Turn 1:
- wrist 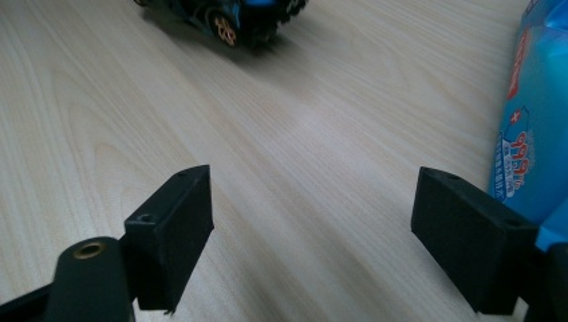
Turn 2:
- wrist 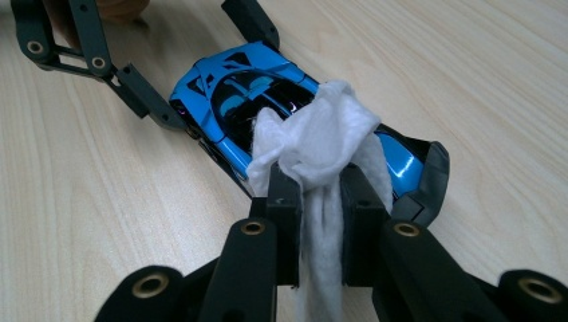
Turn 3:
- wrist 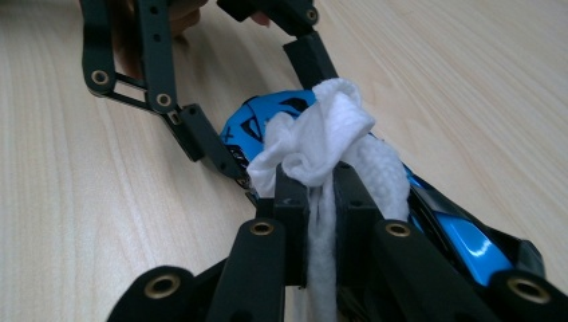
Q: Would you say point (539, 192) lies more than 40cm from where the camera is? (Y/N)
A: N
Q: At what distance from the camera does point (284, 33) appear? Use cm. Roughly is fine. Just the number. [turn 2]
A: 21
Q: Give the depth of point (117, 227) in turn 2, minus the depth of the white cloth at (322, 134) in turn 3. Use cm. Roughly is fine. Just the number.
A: 6
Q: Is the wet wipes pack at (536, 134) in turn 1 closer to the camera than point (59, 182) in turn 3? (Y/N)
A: Y
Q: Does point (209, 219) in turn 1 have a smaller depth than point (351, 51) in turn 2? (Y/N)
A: Y
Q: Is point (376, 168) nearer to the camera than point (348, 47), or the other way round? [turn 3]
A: point (376, 168)
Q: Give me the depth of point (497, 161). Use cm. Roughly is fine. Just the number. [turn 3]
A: 17
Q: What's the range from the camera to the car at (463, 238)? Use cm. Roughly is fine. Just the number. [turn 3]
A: 11
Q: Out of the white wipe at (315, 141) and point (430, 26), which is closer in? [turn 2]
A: white wipe at (315, 141)
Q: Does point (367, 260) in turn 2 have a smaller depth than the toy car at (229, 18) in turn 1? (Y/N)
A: Y
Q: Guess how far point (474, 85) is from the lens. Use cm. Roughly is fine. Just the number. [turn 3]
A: 21
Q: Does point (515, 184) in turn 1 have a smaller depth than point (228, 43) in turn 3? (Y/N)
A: Y
